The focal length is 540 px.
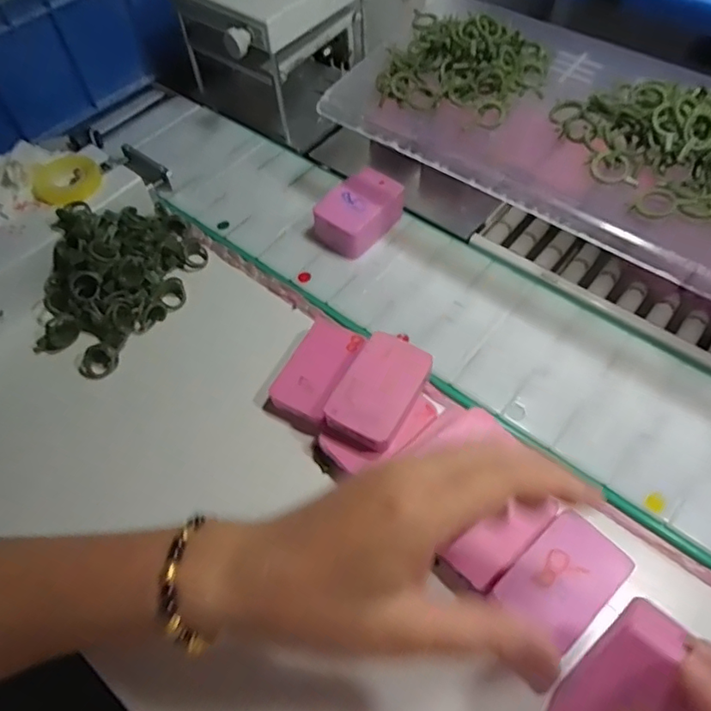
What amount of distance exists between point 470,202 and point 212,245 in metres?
0.227

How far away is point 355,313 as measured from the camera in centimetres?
40.6

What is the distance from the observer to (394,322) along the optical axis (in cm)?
39.8

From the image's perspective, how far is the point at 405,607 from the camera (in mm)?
195

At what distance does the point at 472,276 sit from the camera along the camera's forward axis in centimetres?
42.0

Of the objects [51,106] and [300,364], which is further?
[51,106]

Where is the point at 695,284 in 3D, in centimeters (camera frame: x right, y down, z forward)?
(19.0, -3.9, 30.3)

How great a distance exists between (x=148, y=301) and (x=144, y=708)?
263mm

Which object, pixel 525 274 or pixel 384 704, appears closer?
pixel 384 704

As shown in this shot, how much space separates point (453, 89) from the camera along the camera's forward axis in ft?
1.269

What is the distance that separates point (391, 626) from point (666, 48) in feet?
2.140

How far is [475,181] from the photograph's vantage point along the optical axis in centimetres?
35.6

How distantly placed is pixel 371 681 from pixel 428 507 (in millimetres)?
148

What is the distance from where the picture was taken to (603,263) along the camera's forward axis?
43.2cm

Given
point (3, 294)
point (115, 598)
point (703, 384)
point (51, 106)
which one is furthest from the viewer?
point (51, 106)

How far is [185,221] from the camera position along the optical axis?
1.495ft

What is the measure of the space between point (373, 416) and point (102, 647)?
18.7 centimetres

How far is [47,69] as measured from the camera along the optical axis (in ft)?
1.662

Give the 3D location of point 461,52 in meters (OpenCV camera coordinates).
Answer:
(0.073, -0.207, 0.377)

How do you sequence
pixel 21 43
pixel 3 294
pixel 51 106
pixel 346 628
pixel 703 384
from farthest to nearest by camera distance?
pixel 51 106 → pixel 21 43 → pixel 3 294 → pixel 703 384 → pixel 346 628

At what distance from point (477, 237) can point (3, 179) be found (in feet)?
1.252

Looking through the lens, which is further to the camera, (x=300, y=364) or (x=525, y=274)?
(x=525, y=274)

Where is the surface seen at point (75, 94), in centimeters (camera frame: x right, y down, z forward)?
(-27.8, -25.9, 54.1)
